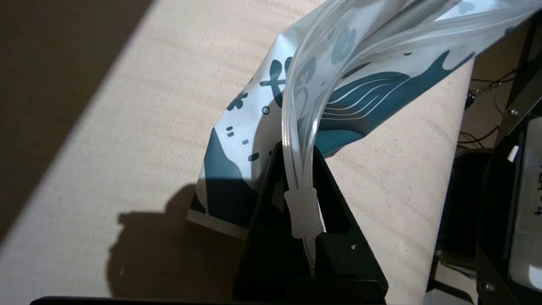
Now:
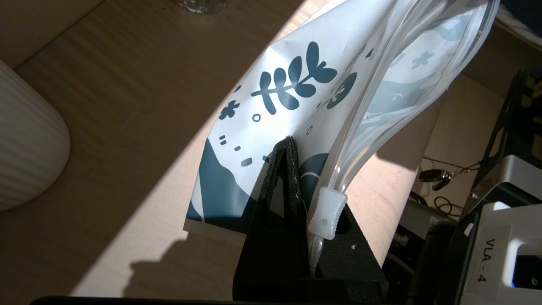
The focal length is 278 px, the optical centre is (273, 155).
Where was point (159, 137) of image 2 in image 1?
[46, 76]
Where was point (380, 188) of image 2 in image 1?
[426, 111]
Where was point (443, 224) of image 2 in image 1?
[470, 153]
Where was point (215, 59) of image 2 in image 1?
out of view
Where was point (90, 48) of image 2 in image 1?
out of view
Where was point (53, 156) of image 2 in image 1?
out of view
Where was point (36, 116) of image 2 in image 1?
out of view
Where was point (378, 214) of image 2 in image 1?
[429, 151]
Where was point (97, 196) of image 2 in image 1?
out of view
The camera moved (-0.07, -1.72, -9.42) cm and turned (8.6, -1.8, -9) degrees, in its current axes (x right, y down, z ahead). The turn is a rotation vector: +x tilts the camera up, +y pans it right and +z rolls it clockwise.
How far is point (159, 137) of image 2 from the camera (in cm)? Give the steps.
Same point in image 1: (46, 76)
Lens distortion: small
With the camera's turn undone = (46, 76) rotated by (-8.6, 1.8, 9) degrees = (79, 89)
Parallax in x = 79 - 159 = -80 px
Pixels from centre = 79 - 273 = -194 px
Depth = (focal length * move right - pixels from centre * move ahead) / parallax = (278 * (-0.07) - (-194) * (-9.42)) / (-80) = (-19.46 - 1827.48) / (-80) = -1846.94 / (-80) = 23.1 cm
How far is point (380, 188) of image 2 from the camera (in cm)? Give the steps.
Same point in image 1: (426, 111)
Lens distortion: small
With the camera's turn undone = (426, 111) rotated by (-8.6, 1.8, 9) degrees = (438, 178)
Parallax in x = 438 - 380 = 58 px
Pixels from centre = 438 - 273 = 165 px
Depth = (focal length * move right - pixels from centre * move ahead) / parallax = (278 * (-0.07) - 165 * (-9.42)) / 58 = (-19.46 - (-1554.3)) / 58 = 1534.84 / 58 = 26.5 cm
